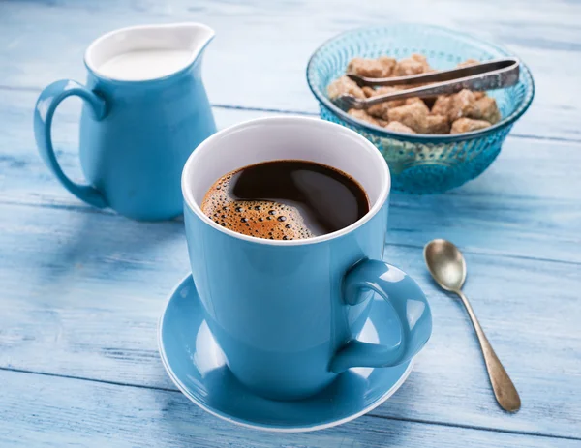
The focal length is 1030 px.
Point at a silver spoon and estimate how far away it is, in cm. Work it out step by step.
Pixel: (453, 283)
Opposite edges: (434, 240), (515, 410)
Size in the image = √((515 - 434)² + (410 - 240)²) = 188 px
True size ≈ 9.9 cm
Depth = focal length · true size / size in the image = 1030 · 9.9 / 188 = 54.2 cm
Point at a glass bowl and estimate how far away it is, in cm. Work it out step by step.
Pixel: (410, 148)
Opposite edges: (324, 44), (499, 152)
Size in the image = √((499 - 324)² + (152 - 44)²) = 206 px
True size ≈ 11.6 cm
Depth = focal length · true size / size in the image = 1030 · 11.6 / 206 = 58.0 cm
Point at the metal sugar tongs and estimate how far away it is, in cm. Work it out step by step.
Pixel: (438, 83)
Opposite edges: (333, 101), (517, 70)
Size in the image = √((517 - 333)² + (101 - 70)²) = 187 px
True size ≈ 10.6 cm
Depth = focal length · true size / size in the image = 1030 · 10.6 / 187 = 58.4 cm
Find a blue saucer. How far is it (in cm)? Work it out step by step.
Pixel: (253, 408)
Opposite edges: (160, 352), (394, 391)
Size in the image = √((394 - 160)² + (391 - 352)²) = 237 px
True size ≈ 11.0 cm
Depth = focal length · true size / size in the image = 1030 · 11.0 / 237 = 47.8 cm
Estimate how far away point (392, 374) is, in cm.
47.5
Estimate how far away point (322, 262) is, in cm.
42.9
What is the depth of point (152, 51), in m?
0.575
